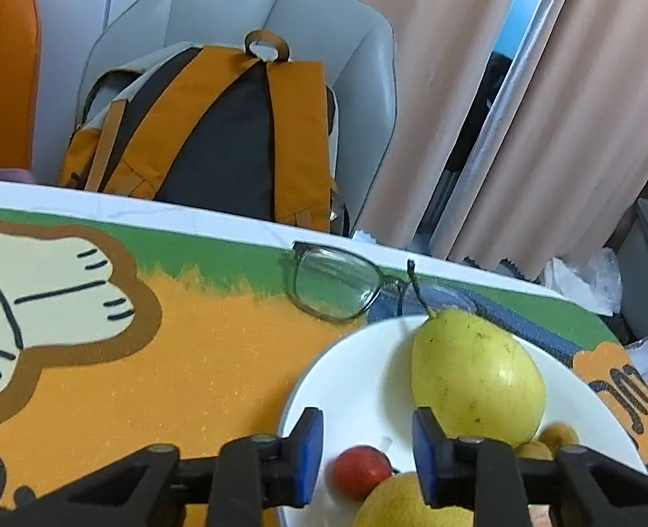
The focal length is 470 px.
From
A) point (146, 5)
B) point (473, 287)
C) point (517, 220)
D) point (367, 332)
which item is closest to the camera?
point (367, 332)

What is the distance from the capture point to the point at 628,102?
52.67 inches

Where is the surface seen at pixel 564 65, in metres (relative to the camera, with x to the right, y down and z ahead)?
(0.742, -0.651, 1.258)

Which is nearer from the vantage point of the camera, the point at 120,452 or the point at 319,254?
the point at 120,452

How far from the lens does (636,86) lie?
1298 millimetres

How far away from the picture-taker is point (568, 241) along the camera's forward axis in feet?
5.78

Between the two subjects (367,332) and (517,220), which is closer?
(367,332)

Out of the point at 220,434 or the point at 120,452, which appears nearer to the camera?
the point at 120,452

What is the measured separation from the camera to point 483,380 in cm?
20.3

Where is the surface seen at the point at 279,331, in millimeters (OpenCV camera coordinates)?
(-27, 40, 277)

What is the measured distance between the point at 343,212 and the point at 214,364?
38.2 centimetres

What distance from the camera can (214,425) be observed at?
0.707 feet

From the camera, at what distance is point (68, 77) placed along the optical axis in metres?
0.79

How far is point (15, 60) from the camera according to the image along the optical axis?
2.106ft

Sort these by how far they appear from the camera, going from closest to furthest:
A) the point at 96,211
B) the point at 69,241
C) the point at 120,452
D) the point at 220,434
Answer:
1. the point at 120,452
2. the point at 220,434
3. the point at 69,241
4. the point at 96,211

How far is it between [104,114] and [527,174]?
54.71 inches

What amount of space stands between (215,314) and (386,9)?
1221 millimetres

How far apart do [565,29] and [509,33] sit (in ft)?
0.64

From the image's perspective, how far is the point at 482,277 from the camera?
38.8 cm

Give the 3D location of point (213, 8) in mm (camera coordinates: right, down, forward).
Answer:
(-174, -388, 623)

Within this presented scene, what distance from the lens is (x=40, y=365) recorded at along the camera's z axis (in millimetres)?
212

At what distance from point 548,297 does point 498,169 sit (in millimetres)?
1226

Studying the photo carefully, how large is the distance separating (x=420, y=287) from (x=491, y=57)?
135.2cm
